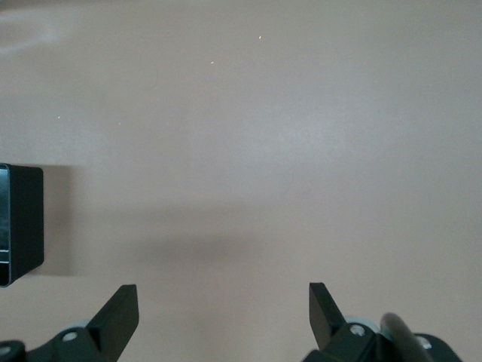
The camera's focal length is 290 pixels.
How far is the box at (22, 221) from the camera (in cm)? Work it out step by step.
Actual size ~ 22.5 cm
Opposite edges: (22, 166), (22, 276)
Size in pixels = 276 - 166 = 110 px
Depth = focal length * actual size / size in pixels = 290 * 22.5 / 110 = 59.3 cm
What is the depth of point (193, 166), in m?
0.633
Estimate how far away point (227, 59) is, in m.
0.614
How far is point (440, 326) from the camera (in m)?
0.627
